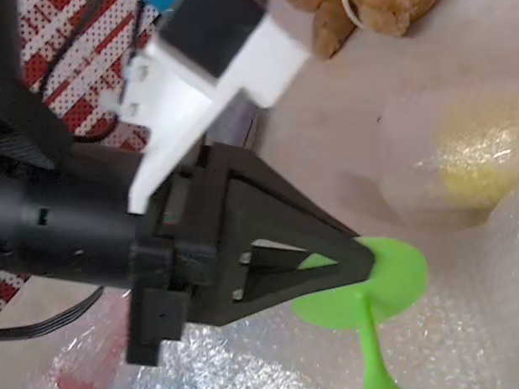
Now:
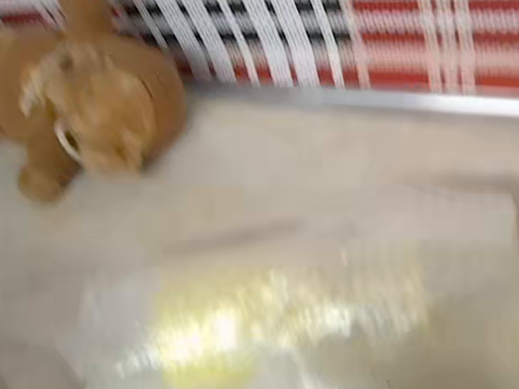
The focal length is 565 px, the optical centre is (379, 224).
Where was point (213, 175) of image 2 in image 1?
[470, 39]
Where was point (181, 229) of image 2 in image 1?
[441, 82]
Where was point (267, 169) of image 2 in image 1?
out of view
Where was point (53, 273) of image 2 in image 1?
[334, 113]
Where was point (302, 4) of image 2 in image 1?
out of view
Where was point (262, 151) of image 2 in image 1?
[518, 18]
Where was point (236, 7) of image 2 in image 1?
out of view
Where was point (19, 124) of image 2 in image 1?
out of view
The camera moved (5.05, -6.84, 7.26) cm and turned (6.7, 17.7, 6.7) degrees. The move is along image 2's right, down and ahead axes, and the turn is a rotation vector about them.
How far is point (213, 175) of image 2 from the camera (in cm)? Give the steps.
In image 1: (470, 39)
Lens distortion: small, but non-square pixels can throw off triangulation
Estimated depth ≈ 55.3 cm
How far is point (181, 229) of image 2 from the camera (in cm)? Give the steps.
In image 1: (441, 82)
Lens distortion: small, but non-square pixels can throw off triangulation
Estimated depth ≈ 51.7 cm
